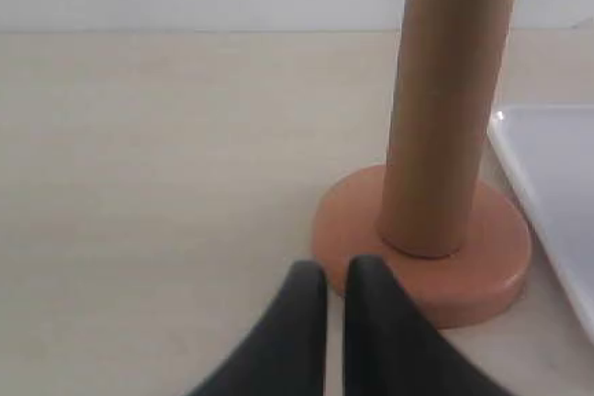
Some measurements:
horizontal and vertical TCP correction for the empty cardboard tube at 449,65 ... Right: 0.049 metres and up: 0.005 metres.
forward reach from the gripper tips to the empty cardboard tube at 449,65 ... 0.196 metres.
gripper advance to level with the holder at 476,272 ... 0.218 metres.
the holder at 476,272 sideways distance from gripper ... Right: 0.074 metres.
